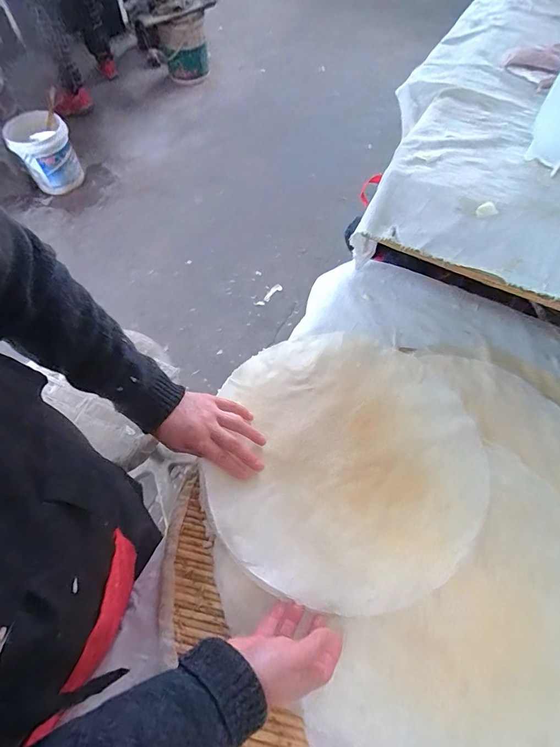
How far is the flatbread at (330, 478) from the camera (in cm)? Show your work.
Opposite edges: (202, 474), (489, 474)
Actual span: about 37.5 cm
Span in the image = 489 - 202 = 287 px
Focal length: about 380 px
Depth = focal length * actual span / span in the image = 380 * 37.5 / 287 = 49.7 cm
